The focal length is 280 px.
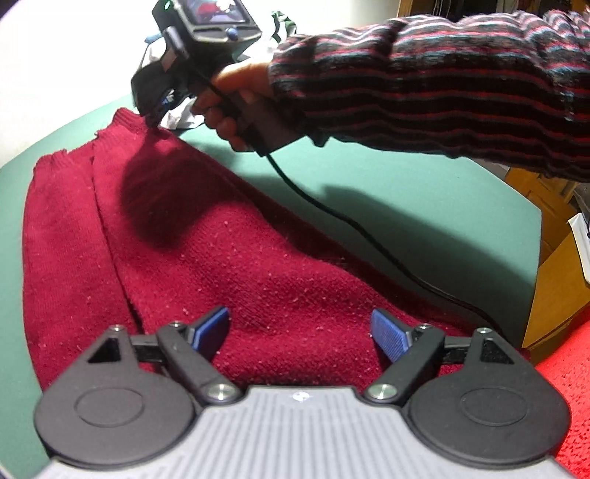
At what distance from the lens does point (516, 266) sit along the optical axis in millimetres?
238

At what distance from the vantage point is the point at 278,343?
0.143 meters

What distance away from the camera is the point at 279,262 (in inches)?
6.94

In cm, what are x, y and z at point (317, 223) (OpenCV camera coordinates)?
(0.7, -2.0, 24.0)

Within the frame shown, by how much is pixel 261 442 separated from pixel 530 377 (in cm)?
7.2

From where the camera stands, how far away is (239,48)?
0.180 metres

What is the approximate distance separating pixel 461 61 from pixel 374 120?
0.074m

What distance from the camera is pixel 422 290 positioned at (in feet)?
0.677

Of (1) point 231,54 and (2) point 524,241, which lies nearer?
(1) point 231,54

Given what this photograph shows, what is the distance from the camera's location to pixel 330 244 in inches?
7.83

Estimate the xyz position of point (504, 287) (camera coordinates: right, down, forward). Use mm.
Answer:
(188, 38, 218)

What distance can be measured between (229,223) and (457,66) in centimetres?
17.9

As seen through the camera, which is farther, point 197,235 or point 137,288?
point 197,235

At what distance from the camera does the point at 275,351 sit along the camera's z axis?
0.448 feet

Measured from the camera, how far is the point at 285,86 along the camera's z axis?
0.168 meters

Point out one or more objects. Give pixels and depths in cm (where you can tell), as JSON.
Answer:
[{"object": "cardboard box", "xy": [553, 294]}, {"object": "striped sleeve", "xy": [423, 81], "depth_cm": 12.9}, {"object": "green table", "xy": [405, 206], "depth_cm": 27.4}, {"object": "dark red knit sweater", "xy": [221, 258], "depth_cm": 17.3}, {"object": "black cable", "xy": [332, 210]}]

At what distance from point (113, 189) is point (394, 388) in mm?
284

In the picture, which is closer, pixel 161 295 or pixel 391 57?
pixel 391 57
